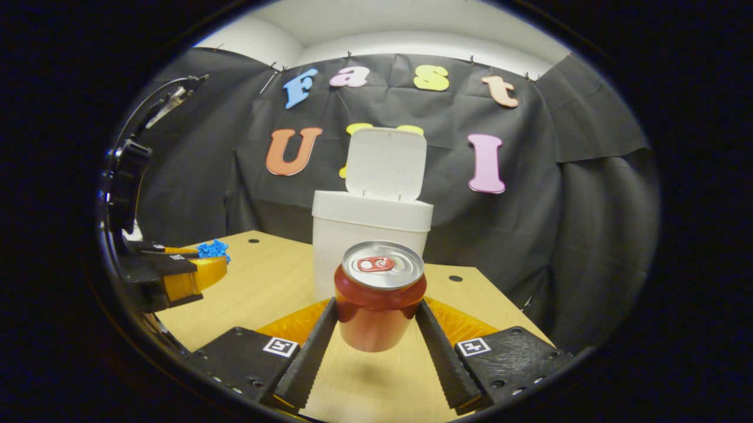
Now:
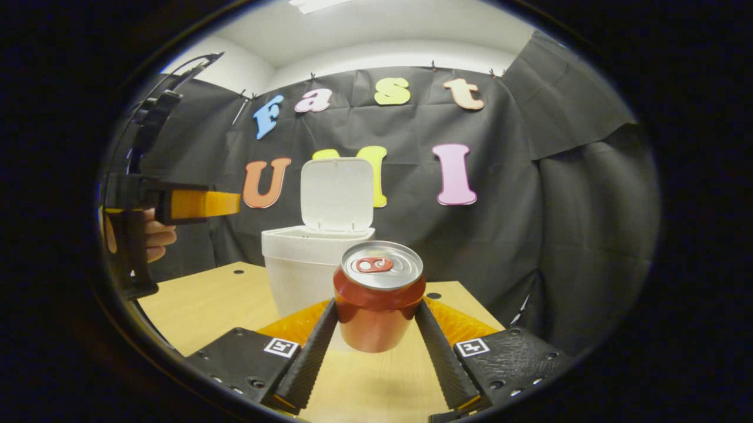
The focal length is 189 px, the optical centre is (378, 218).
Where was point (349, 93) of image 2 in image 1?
[387, 73]
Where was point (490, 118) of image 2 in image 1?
[523, 117]
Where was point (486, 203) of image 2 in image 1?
[511, 195]
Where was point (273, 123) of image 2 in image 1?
[305, 94]
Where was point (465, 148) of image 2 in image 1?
[498, 140]
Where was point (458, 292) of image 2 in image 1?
[476, 277]
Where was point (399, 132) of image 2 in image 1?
[436, 116]
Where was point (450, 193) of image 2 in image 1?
[481, 180]
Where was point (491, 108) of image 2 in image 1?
[525, 108]
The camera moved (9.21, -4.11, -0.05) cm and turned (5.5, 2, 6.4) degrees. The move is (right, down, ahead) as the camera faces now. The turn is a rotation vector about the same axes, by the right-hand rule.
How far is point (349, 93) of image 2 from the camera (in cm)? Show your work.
Same point in image 1: (387, 73)
Lens distortion: too large to triangulate
Depth by eye ≈ 83.1 cm
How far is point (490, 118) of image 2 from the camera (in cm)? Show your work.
Same point in image 1: (523, 117)
Lens distortion: too large to triangulate
Depth by eye ≈ 66.2 cm
